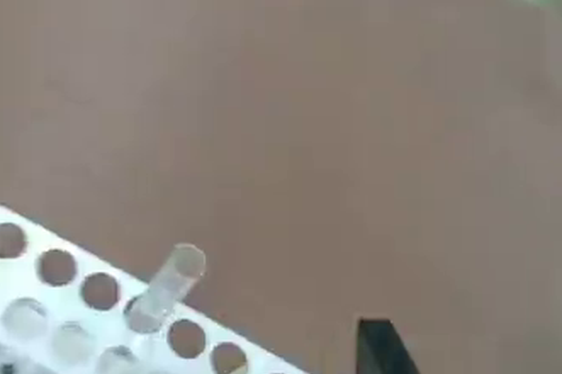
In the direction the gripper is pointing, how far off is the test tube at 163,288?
17.7 centimetres
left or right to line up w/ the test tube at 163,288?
left
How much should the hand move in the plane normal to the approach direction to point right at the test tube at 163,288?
left: 1.5 centimetres / down: 6.2 centimetres
